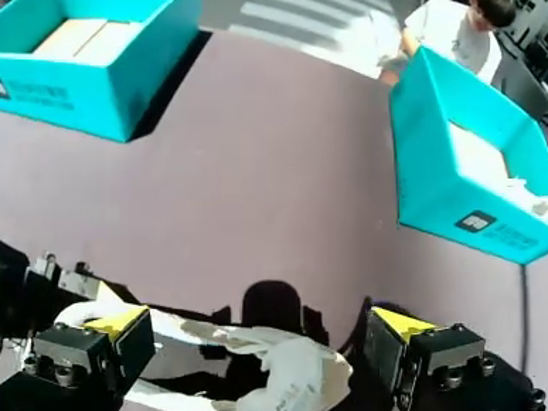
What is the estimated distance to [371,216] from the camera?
16.44 inches

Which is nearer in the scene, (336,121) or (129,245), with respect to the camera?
(129,245)

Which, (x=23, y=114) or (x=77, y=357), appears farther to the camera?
(x=23, y=114)

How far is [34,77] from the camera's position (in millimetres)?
273

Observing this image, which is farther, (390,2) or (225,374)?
(390,2)

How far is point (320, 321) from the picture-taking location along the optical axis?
336mm

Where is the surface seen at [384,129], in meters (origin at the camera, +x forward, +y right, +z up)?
(0.506, 0.202, 0.137)

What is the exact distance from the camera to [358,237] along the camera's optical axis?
39.7 cm

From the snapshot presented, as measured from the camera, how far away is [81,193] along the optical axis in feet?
1.094

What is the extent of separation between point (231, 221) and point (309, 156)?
157 millimetres

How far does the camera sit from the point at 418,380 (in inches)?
2.64

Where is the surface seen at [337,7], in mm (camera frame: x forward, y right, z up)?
(2384, 637, 1904)

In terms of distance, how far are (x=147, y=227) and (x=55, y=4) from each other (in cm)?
57.9

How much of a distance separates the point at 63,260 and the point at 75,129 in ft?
0.657

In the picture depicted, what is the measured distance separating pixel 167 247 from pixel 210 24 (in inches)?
77.84

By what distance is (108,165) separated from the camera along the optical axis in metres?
0.359

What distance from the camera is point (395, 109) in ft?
1.685

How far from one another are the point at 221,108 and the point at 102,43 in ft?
0.999

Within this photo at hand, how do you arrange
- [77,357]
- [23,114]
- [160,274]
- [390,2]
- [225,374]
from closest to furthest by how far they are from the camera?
[77,357] < [225,374] < [160,274] < [23,114] < [390,2]

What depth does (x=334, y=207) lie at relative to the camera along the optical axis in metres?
0.409

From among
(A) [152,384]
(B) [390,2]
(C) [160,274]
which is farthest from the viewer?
(B) [390,2]

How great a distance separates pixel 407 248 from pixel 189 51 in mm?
504

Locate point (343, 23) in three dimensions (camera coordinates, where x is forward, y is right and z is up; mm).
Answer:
(2236, 629, 1601)
